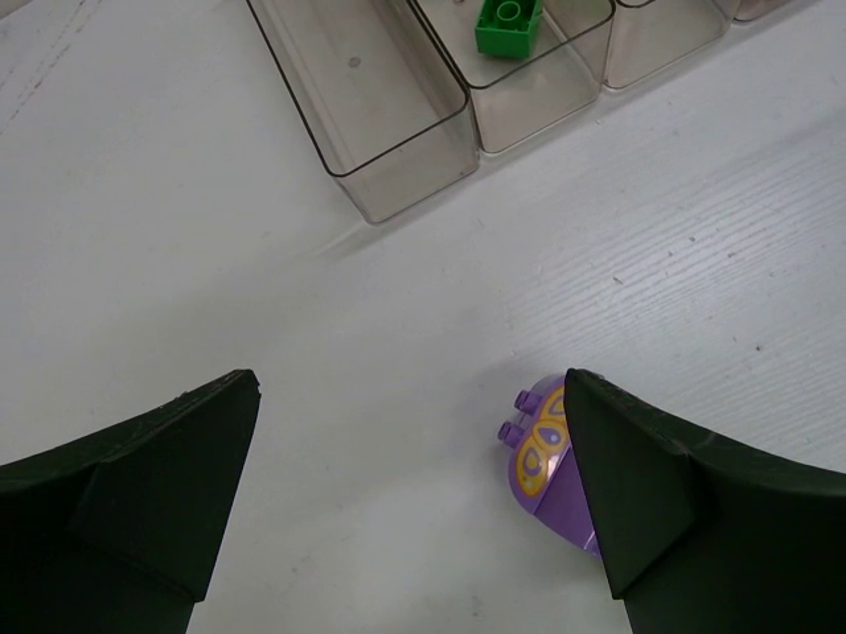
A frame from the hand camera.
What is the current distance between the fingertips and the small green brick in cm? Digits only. 23.9
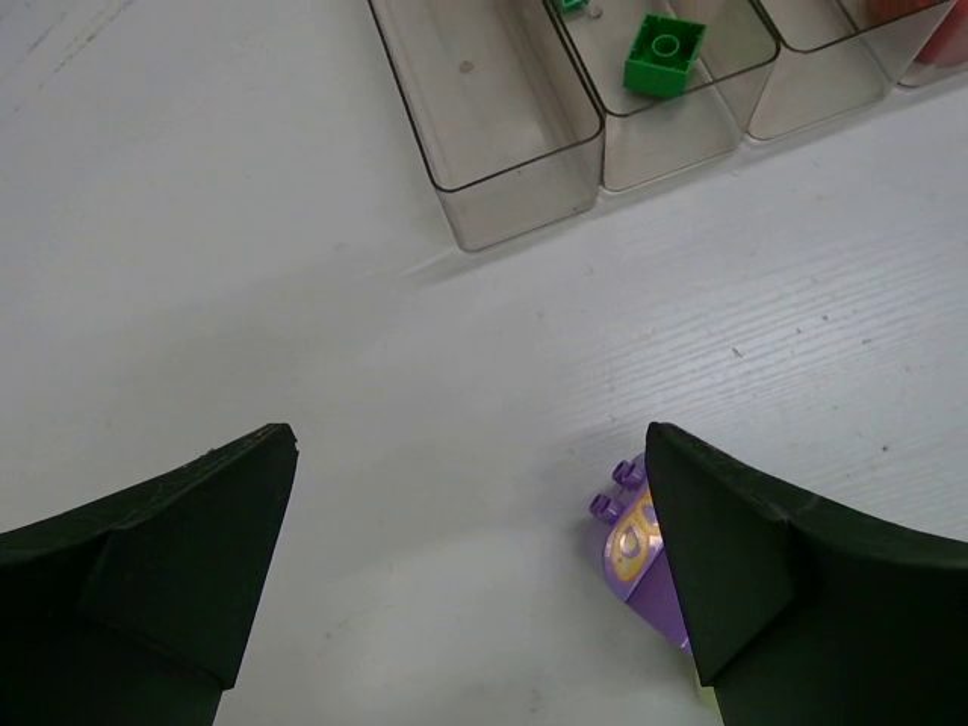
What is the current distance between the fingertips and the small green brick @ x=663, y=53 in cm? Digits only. 25.3
